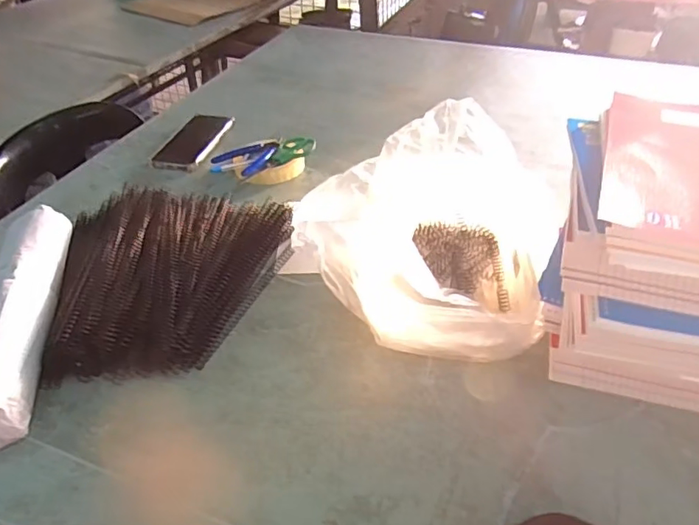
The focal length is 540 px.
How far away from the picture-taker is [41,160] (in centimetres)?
109.0

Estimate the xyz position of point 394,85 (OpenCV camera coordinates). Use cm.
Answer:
(9.2, -36.6, 110.5)

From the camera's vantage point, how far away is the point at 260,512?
0.429 meters

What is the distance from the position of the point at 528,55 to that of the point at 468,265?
789 millimetres

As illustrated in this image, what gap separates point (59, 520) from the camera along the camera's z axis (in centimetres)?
43.1

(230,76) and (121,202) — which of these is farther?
(230,76)

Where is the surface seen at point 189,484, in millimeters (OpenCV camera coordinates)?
(-135, 187, 451)

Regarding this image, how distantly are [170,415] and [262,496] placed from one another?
12.6 centimetres

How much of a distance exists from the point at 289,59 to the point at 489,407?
3.322 ft

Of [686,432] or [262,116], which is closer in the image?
[686,432]

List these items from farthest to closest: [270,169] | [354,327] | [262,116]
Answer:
1. [262,116]
2. [270,169]
3. [354,327]

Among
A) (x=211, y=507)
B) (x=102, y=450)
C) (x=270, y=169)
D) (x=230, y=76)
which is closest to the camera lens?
(x=211, y=507)

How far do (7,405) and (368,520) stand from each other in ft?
1.051

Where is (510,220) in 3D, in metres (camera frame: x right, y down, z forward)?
(0.204, -0.053, 0.678)

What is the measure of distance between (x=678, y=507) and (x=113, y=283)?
0.555m

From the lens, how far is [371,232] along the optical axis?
0.565m

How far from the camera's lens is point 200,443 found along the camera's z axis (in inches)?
18.88

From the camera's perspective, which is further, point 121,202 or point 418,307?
point 121,202

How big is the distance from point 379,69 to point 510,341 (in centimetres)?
83.6

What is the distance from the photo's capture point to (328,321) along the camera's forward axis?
23.17 inches

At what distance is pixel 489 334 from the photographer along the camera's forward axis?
0.507 m

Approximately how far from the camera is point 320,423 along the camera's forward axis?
49.0 cm

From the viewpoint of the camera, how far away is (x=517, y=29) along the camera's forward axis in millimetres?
1766
